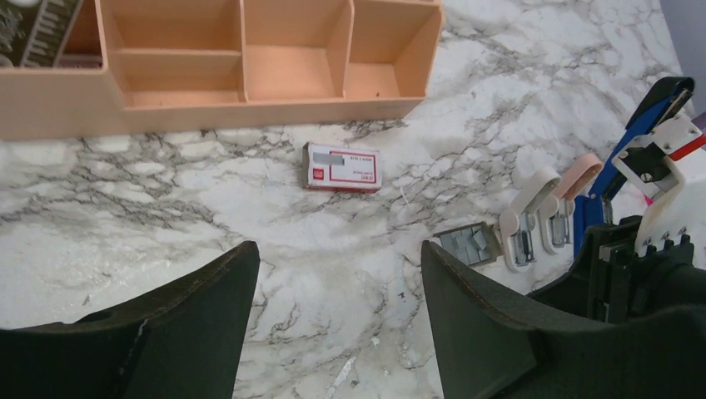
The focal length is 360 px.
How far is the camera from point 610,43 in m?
0.54

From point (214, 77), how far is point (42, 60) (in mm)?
100

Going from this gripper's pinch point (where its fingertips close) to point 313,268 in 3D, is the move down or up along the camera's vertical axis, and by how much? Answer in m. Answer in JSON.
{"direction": "down", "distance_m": 0.036}

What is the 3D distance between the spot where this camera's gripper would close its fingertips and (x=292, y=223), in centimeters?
16.2

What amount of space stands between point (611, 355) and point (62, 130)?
1.032ft

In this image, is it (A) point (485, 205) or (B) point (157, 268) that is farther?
(A) point (485, 205)

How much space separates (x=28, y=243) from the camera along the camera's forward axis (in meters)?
0.24

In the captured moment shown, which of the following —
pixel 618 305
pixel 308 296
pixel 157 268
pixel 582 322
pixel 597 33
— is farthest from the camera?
pixel 597 33

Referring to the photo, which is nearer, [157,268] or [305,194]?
[157,268]

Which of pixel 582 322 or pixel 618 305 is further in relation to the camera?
pixel 618 305

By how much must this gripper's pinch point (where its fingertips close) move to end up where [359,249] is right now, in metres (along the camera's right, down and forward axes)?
(0.010, 0.022, 0.172)

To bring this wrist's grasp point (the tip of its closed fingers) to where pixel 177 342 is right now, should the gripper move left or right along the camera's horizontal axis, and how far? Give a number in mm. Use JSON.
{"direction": "left", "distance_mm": 33}

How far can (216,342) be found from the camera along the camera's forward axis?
0.10m

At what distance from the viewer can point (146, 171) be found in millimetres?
272

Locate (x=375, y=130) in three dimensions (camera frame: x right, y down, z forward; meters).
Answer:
(0.019, -0.072, 0.355)

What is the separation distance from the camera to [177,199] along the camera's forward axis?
27.6 centimetres

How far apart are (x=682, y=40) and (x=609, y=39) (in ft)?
0.63

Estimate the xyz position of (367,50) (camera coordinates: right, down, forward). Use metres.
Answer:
(0.010, -0.146, 0.341)

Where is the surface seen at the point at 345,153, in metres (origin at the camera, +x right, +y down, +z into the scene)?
(-0.009, -0.044, 0.318)

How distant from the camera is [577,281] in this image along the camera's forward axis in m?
0.26

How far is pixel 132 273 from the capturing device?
254 millimetres

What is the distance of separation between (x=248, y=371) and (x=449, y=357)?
211 millimetres

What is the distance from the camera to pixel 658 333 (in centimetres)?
3.8

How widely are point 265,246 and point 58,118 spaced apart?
16.0 centimetres

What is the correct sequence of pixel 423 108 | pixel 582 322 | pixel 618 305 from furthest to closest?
pixel 423 108, pixel 618 305, pixel 582 322

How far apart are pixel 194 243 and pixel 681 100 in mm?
485

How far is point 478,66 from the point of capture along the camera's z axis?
1.394 feet
